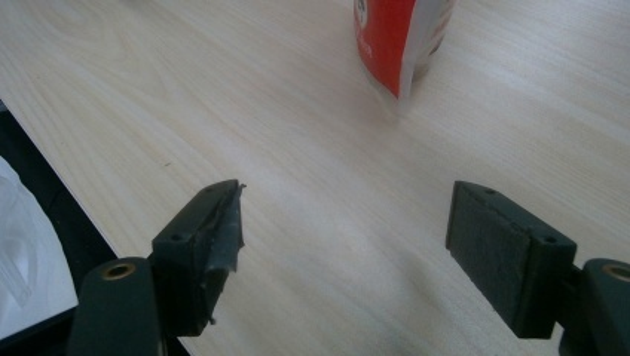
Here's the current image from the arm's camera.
Taking depth into account, the surface at (269,82) and the surface at (52,206) are 13.8 centimeters apart.
In the real scene, the surface at (589,233) and the surface at (551,189) are separated by 2.2 centimeters, point to point.
Of the two, the surface at (52,206) and the surface at (589,233), the farther is the surface at (52,206).
The surface at (199,211) lies at a distance from the surface at (378,126) of about 10.9 centimeters.
